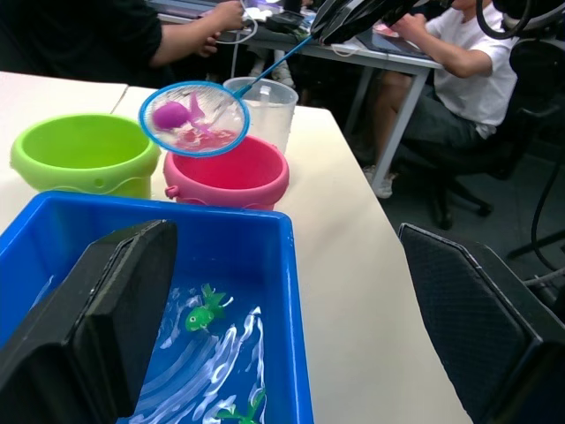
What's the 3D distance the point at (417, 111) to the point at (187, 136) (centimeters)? 121.6cm.
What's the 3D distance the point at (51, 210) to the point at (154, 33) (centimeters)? 75.4cm.
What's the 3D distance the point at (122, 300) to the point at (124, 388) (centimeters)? 1.8cm.
